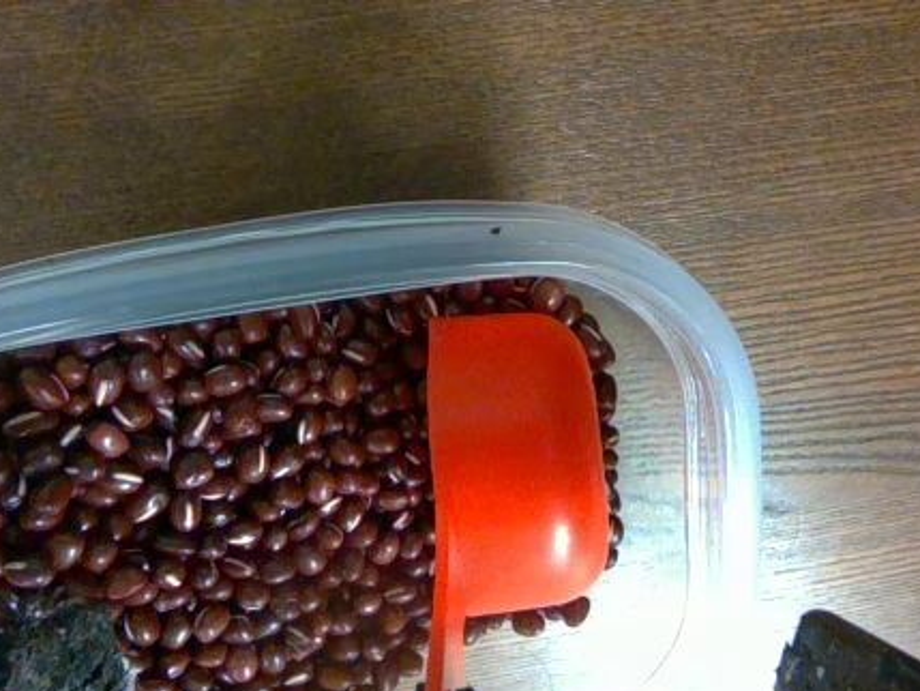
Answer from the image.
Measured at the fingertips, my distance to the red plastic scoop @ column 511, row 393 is 46 mm.
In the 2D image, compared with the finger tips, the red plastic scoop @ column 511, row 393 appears higher.
